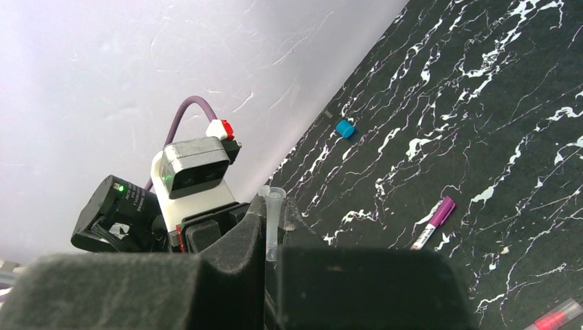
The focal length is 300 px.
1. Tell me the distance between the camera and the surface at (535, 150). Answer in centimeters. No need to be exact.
34 cm
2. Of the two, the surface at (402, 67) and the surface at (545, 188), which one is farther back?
The surface at (402, 67)
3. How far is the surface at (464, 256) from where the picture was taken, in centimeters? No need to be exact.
34 cm
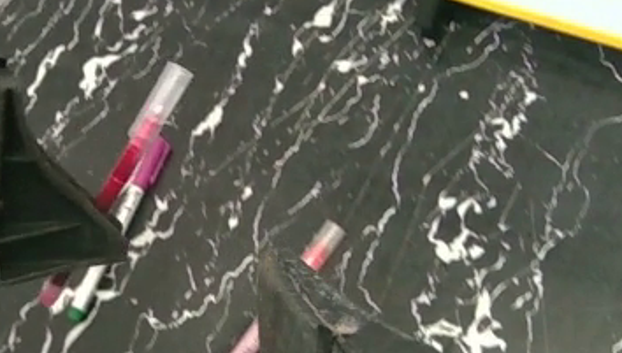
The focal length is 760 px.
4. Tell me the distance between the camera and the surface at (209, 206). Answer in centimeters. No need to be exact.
50 cm
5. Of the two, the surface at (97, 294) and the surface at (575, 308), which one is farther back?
The surface at (97, 294)
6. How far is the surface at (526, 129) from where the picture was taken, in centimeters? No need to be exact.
47 cm
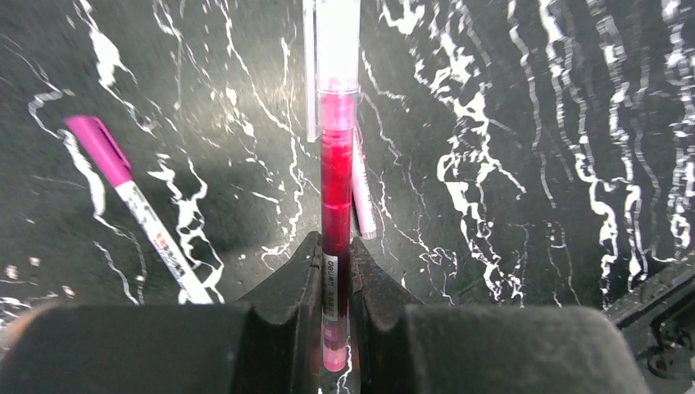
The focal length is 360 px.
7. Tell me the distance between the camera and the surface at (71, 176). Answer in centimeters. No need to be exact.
19 cm
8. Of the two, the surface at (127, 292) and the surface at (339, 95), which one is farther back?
The surface at (127, 292)
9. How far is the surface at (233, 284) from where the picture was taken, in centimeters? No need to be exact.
23 cm
